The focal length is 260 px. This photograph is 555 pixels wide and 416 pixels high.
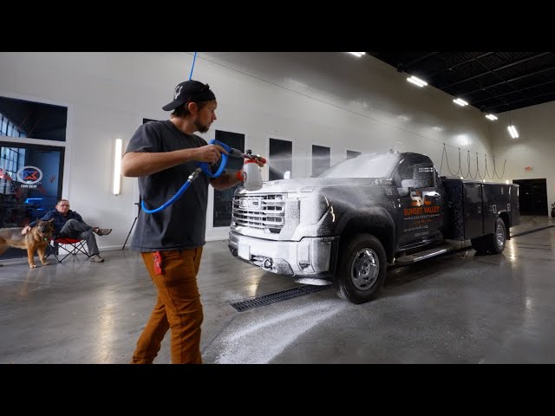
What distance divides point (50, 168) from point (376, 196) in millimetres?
6442

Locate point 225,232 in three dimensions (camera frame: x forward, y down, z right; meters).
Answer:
(7.62, 0.72, -1.53)

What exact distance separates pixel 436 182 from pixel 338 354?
3258 millimetres

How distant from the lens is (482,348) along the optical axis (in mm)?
1946

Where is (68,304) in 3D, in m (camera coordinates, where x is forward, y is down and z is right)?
(2.88, 1.06, -2.30)

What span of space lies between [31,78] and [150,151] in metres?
6.22

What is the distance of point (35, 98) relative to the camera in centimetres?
522

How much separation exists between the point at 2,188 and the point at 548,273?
31.7 feet

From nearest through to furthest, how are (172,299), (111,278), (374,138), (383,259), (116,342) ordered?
(172,299) < (116,342) < (383,259) < (111,278) < (374,138)

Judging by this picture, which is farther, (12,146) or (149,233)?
(12,146)

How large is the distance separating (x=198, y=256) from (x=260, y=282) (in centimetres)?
232

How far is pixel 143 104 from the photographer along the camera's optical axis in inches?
248

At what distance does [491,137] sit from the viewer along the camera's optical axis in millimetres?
19156

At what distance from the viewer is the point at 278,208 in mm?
2809

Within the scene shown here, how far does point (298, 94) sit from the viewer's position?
9.00 metres

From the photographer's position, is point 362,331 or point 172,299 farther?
point 362,331

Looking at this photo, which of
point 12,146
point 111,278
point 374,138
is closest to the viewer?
point 111,278

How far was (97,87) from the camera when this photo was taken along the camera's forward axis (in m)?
5.76

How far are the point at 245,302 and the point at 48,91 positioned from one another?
236 inches

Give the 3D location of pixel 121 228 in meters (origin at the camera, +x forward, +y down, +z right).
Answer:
(6.07, 0.47, -3.61)

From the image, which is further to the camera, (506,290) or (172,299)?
(506,290)

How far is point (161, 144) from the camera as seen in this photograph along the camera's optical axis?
4.45 ft

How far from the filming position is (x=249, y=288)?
11.3ft
